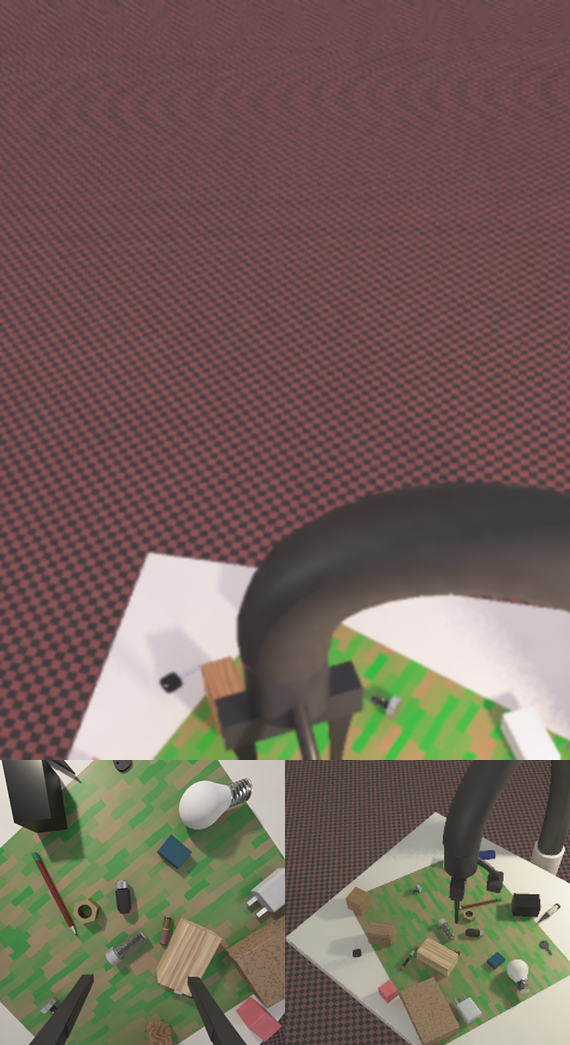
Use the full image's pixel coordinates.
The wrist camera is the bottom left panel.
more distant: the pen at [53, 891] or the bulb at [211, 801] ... The pen
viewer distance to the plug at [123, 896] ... 23 cm
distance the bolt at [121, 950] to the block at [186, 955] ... 9 cm
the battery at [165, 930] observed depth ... 24 cm
